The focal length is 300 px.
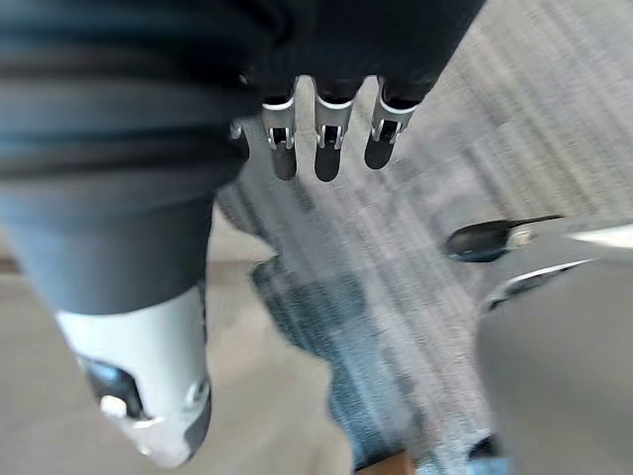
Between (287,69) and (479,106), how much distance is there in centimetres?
64.3

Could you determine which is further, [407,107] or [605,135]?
[605,135]

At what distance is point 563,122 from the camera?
1.744 ft

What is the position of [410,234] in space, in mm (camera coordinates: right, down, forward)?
(203, -30, 592)

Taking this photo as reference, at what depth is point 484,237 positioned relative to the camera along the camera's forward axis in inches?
20.16

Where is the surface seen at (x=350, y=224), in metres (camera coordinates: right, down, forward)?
(0.088, -0.053, 0.625)

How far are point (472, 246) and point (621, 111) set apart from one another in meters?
0.35

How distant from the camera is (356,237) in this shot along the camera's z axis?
62.0 cm

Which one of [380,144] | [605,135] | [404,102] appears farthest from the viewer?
[605,135]

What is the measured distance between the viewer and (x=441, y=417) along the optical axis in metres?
0.56

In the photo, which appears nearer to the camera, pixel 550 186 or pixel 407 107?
pixel 407 107

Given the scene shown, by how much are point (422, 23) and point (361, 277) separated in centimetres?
56.5

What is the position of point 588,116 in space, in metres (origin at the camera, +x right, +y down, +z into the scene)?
(0.497, -0.236, 0.520)

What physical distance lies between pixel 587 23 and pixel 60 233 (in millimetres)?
839

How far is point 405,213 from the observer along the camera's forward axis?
1.956 feet

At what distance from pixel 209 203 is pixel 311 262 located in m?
0.58

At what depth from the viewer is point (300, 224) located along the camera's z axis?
2.143 feet

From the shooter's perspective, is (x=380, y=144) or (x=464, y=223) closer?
(x=380, y=144)

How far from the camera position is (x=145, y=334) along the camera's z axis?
0.06 metres

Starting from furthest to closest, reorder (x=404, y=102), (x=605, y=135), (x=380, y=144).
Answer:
(x=605, y=135)
(x=380, y=144)
(x=404, y=102)

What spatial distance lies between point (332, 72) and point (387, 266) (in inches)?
21.86

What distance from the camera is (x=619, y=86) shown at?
50.8 centimetres

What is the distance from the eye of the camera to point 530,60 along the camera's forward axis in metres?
0.55
